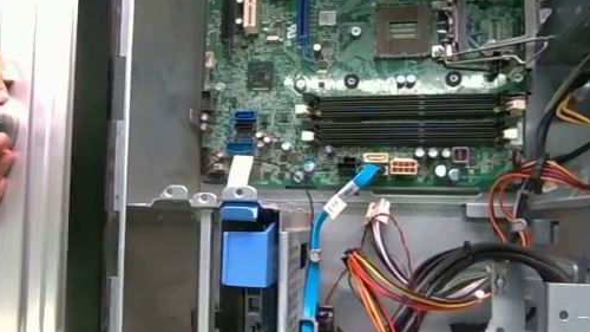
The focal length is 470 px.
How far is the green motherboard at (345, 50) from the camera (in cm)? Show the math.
Physical size ≈ 24.0 cm
Opposite edges: (207, 50), (524, 50)
Size in pixels = 524 - 207 = 317 px
Distance from the camera = focal length · physical size / size in pixels = 470 · 24.0 / 317 = 35.6 cm
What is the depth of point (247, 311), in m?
0.23
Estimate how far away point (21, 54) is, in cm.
43.6
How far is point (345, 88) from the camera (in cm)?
36.2
